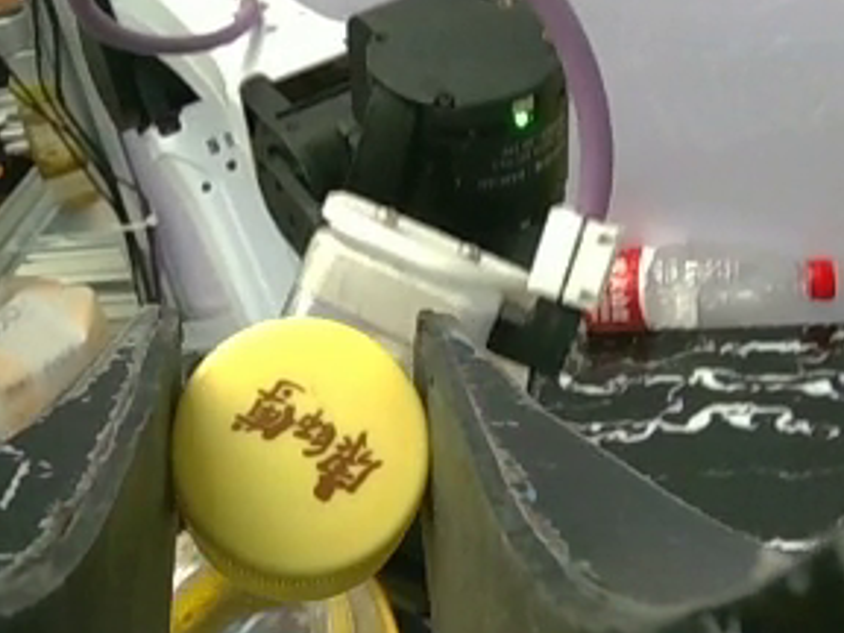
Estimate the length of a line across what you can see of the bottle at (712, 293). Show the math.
Actual size ~ 5.9 cm
Edges: (710, 248), (714, 325)
Size in the image = sqrt((714 - 710)**2 + (325 - 248)**2) = 77 px
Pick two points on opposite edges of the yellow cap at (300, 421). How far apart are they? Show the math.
Actual size ~ 3.1 cm
Edges: (300, 317), (300, 599)
Size in the image = 599 - 317 = 282 px
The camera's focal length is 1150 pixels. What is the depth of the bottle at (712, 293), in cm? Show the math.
Distance = focal length * actual size / size in the image = 1150 * 5.9 / 77 = 88.1 cm
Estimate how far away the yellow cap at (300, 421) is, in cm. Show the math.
Distance = focal length * actual size / size in the image = 1150 * 3.1 / 282 = 12.6 cm
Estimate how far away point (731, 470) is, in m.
0.754
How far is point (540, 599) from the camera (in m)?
0.066
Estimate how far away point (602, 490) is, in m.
0.087
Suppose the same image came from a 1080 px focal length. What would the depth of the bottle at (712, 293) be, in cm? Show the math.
Distance = focal length * actual size / size in the image = 1080 * 5.9 / 77 = 82.8 cm
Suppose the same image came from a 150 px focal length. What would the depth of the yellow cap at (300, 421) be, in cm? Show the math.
Distance = focal length * actual size / size in the image = 150 * 3.1 / 282 = 1.6 cm
